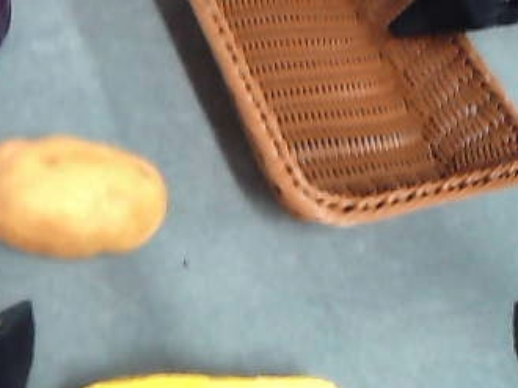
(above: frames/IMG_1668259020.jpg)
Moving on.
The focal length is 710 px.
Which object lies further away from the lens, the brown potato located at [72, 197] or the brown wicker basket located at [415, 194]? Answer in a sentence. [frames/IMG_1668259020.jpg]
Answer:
The brown wicker basket is further.
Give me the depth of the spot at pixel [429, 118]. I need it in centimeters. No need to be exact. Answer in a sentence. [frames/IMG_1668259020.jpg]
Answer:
It's about 52 cm away.
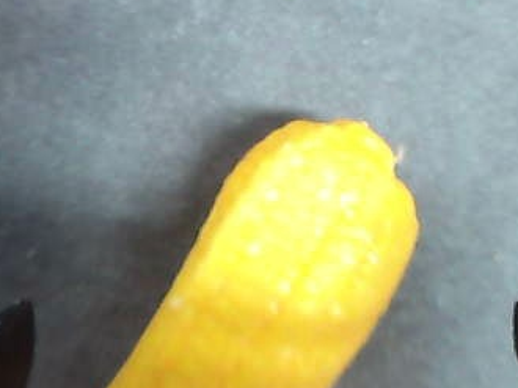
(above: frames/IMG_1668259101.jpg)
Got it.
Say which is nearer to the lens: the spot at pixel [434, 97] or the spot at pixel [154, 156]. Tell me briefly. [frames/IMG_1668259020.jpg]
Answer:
The spot at pixel [154, 156], I think.
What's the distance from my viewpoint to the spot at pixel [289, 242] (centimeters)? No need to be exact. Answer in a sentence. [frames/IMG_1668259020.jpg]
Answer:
It's about 44 cm away.
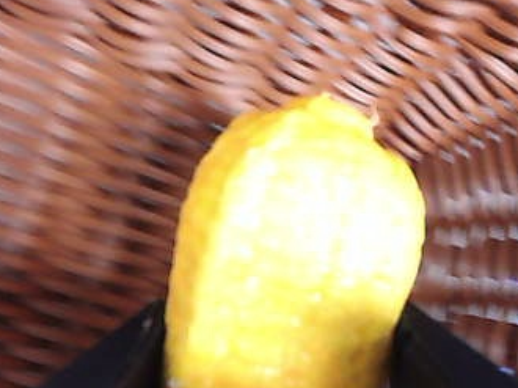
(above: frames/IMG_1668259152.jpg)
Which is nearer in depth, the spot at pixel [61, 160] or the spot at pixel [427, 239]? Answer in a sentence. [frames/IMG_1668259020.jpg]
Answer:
The nearer one is the spot at pixel [61, 160].
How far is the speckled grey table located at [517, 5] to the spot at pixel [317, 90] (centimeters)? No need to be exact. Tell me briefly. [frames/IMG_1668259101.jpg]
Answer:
Around 5 cm, point to point.
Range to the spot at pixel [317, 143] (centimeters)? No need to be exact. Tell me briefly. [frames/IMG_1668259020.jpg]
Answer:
Somewhere near 48 cm.
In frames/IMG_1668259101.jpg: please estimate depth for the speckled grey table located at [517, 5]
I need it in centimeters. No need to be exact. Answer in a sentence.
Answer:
That's 18 cm.
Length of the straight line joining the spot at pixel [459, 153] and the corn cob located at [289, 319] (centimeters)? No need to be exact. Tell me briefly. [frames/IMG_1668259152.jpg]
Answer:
~13 cm
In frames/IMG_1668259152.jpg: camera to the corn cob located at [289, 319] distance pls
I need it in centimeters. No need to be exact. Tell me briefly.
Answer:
About 12 cm from the camera.
